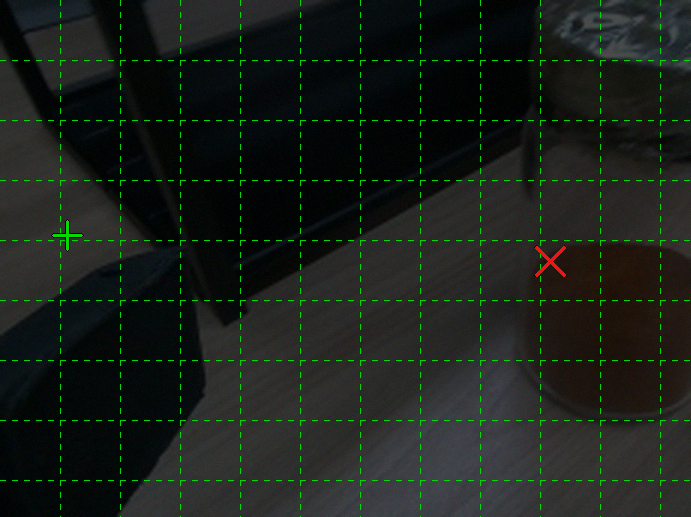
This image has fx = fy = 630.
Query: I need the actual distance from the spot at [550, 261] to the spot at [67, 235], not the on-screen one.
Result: 24.7 cm or so.
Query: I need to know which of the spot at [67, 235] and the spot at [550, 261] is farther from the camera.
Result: The spot at [67, 235], it's more distant.
